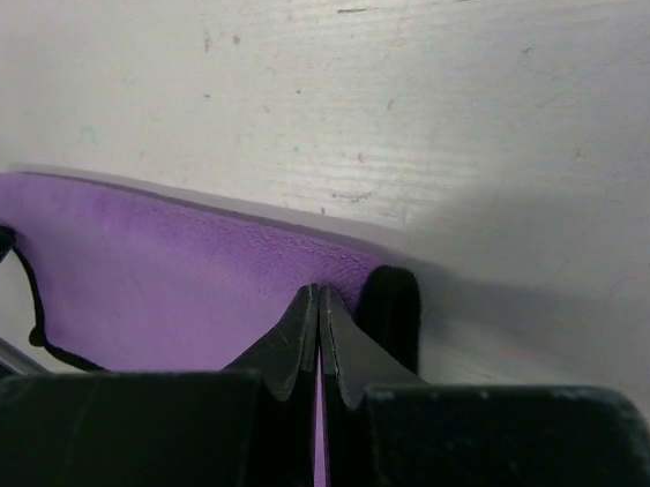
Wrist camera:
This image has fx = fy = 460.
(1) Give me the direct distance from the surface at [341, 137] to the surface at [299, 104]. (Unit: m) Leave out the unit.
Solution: 0.019
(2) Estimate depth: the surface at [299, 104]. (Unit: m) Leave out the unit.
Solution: 0.154
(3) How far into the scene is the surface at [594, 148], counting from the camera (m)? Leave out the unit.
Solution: 0.110
